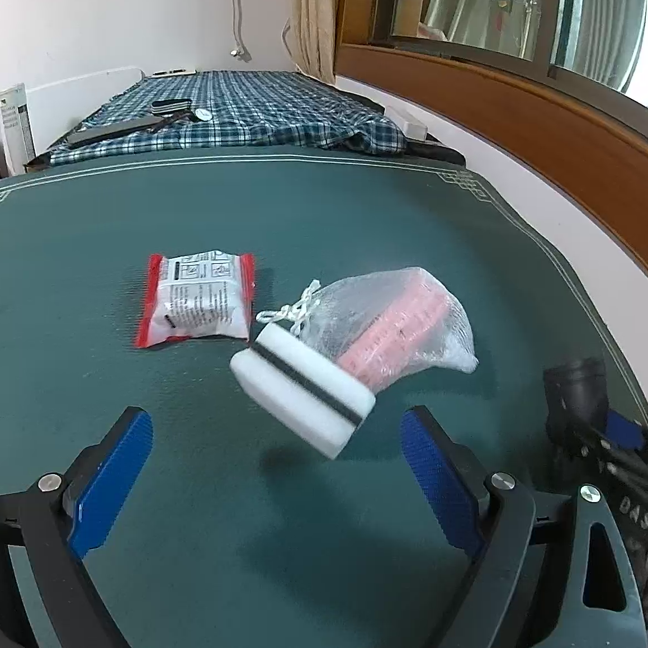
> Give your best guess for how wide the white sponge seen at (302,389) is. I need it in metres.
Probably around 0.032 metres.
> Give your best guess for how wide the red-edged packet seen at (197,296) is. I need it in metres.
Probably around 0.068 metres.
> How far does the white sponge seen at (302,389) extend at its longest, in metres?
Roughly 0.055 metres.
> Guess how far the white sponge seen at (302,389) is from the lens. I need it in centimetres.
The camera is 13.4 centimetres from the white sponge seen at (302,389).
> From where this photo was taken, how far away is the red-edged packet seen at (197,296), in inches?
It's roughly 7.4 inches from the lens.
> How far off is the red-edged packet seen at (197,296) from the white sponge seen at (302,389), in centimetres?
Around 8.6 centimetres.
